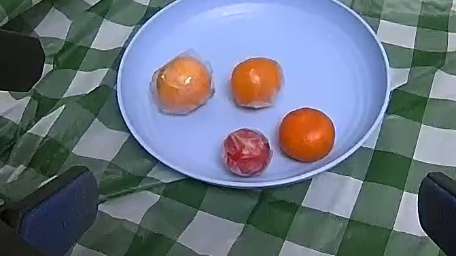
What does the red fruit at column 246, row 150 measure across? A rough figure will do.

around 3 cm

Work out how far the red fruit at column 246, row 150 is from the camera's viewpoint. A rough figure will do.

around 32 cm

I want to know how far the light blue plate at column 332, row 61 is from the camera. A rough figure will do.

around 40 cm

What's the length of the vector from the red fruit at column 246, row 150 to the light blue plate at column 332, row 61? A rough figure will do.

around 12 cm

